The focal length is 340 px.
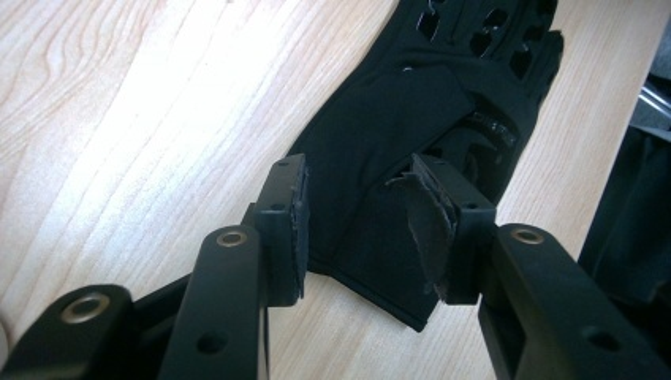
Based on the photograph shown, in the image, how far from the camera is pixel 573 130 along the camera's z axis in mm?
202

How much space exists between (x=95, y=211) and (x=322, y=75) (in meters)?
0.128

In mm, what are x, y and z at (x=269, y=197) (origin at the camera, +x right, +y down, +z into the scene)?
(-16, 2, 85)

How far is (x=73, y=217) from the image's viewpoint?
15.2 cm

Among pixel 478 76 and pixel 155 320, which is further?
pixel 478 76

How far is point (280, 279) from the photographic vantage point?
0.083 metres

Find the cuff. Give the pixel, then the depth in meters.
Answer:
(372, 159), 0.164 meters

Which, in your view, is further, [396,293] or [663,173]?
[663,173]

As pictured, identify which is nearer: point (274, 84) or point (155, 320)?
point (155, 320)

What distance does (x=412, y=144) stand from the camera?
0.550ft

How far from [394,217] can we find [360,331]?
55 mm

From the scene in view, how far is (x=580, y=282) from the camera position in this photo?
61 millimetres

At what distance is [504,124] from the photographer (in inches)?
6.95

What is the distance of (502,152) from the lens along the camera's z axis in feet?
0.563

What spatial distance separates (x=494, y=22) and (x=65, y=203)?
0.235 meters

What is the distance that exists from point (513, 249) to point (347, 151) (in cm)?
10.3

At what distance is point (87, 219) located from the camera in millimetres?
153

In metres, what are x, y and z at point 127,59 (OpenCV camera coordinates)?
(-0.105, -0.066, 0.172)
